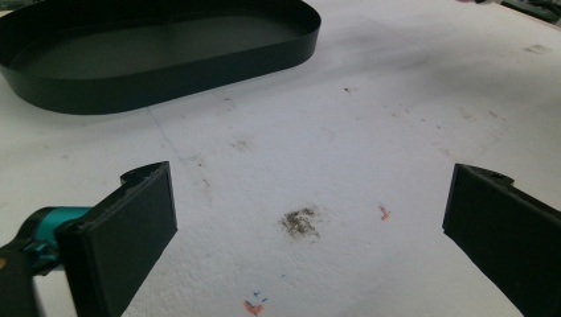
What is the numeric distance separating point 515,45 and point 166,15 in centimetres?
48.1

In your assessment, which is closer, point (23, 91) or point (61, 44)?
point (23, 91)

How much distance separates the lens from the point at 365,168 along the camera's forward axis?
209 mm

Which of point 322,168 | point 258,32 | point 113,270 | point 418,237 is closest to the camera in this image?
point 113,270

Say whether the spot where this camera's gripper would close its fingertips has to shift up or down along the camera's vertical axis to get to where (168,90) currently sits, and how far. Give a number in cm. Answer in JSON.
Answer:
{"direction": "up", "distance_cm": 6.2}

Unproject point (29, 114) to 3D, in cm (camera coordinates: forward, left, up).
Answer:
(20.5, 18.1, 3.2)

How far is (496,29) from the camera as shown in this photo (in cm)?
45.4

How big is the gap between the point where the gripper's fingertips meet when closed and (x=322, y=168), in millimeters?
92

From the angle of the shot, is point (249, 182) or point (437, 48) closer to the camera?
point (249, 182)

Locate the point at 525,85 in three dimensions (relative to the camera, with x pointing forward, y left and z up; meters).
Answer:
(0.332, -0.285, 0.086)

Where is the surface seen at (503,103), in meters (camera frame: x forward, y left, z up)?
(0.297, -0.232, 0.057)

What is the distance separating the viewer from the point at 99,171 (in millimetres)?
179

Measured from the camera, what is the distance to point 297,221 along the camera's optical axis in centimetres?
17.2

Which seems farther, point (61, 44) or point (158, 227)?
point (61, 44)

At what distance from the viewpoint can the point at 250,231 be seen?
0.538 feet

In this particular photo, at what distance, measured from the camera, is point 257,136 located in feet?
0.714

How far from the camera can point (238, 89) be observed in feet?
0.845

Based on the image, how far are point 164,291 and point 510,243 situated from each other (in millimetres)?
138

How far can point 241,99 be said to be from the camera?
0.810 feet

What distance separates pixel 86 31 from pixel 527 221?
1.207ft

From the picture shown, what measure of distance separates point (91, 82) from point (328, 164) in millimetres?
173

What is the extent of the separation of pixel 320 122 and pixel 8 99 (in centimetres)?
23.9

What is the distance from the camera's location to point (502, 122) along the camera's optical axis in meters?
0.272

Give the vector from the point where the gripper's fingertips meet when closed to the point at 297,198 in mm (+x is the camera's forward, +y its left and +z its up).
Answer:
(70, -1, -18)

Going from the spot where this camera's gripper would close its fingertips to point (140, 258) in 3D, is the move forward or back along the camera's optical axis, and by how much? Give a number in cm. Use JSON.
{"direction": "back", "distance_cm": 4.1}

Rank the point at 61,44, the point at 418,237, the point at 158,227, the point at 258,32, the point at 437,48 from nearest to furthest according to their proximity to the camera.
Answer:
the point at 158,227 → the point at 418,237 → the point at 61,44 → the point at 258,32 → the point at 437,48

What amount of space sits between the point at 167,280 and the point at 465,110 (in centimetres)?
29.4
